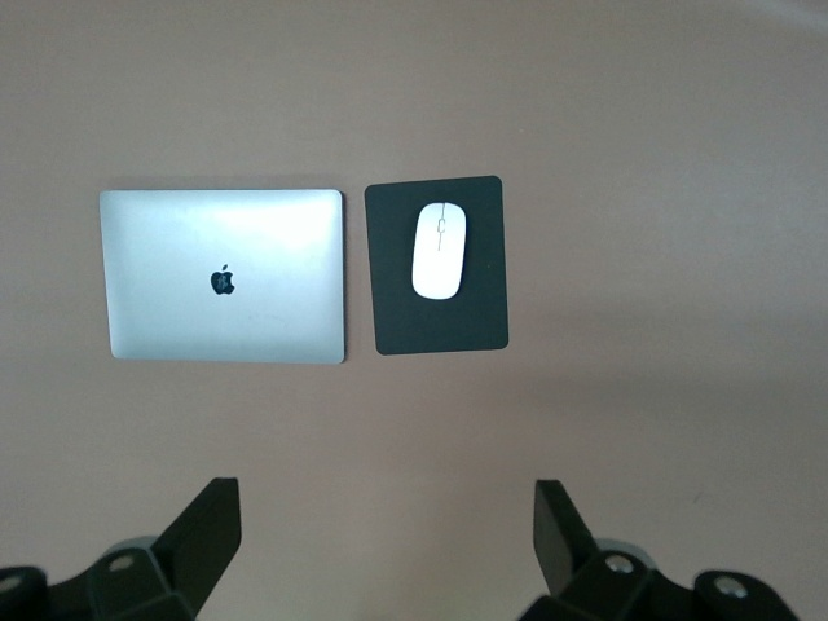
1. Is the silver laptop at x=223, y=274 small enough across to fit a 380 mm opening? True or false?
true
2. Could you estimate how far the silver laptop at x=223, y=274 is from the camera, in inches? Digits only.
24.3
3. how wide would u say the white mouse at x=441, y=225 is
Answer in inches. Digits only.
2.3
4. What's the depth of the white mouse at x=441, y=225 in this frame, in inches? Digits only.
23.0
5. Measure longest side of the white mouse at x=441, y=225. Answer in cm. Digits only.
11.2
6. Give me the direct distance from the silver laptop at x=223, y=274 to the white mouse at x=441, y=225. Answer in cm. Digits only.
27.6
